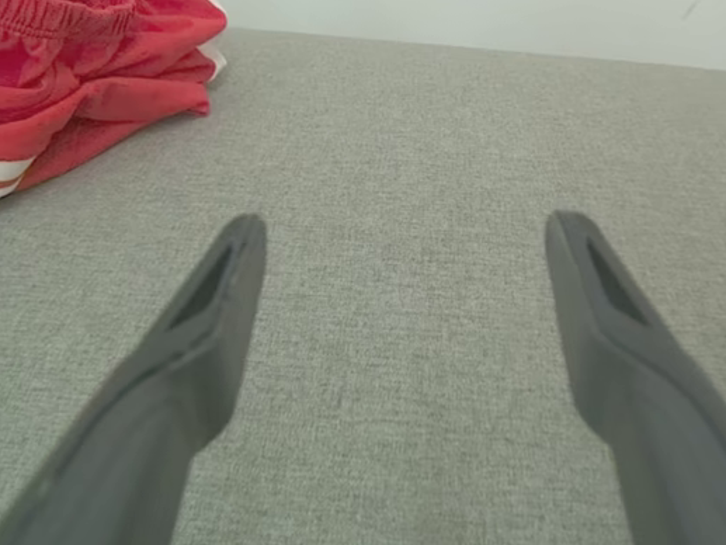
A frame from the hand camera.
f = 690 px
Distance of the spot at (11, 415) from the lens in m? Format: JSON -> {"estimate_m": 0.221}
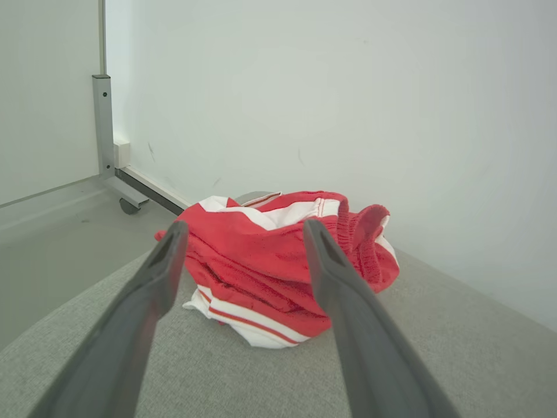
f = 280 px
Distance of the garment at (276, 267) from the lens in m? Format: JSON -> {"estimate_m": 0.224}
